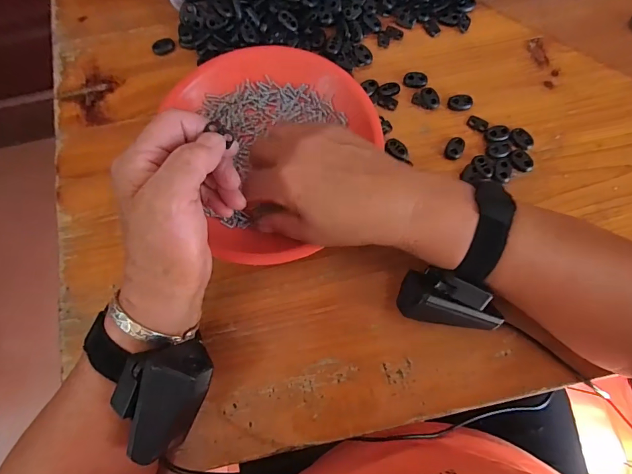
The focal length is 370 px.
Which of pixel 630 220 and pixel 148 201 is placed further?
pixel 630 220

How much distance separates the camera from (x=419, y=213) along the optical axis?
236 mm

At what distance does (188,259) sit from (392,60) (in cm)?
27.8

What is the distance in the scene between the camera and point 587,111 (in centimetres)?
34.4

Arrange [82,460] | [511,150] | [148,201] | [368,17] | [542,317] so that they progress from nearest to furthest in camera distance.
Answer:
[148,201], [82,460], [542,317], [511,150], [368,17]

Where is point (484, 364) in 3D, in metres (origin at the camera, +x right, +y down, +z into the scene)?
(0.133, 0.101, 0.294)

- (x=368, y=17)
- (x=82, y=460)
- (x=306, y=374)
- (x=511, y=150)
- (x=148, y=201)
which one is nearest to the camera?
(x=148, y=201)

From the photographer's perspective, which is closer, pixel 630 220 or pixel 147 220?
pixel 147 220

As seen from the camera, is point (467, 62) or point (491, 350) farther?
point (467, 62)

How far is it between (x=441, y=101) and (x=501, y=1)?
14.1 cm

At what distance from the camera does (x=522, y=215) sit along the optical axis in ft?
0.79

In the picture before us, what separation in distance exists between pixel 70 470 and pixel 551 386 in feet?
1.11

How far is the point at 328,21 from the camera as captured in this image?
35.9 centimetres

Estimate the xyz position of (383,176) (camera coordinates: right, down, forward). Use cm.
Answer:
(4.4, -3.9, 24.1)

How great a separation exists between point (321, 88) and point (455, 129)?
12.8cm

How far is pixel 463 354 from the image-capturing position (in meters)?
0.29

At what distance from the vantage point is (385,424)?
0.28 metres

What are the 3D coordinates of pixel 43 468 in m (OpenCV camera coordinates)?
(-0.158, 0.134, 0.216)

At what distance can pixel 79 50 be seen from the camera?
0.38 meters

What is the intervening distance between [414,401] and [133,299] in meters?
0.21

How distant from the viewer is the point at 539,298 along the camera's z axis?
24.3 centimetres

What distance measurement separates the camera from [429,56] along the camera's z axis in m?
0.36

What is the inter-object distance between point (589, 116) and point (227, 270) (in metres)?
0.35
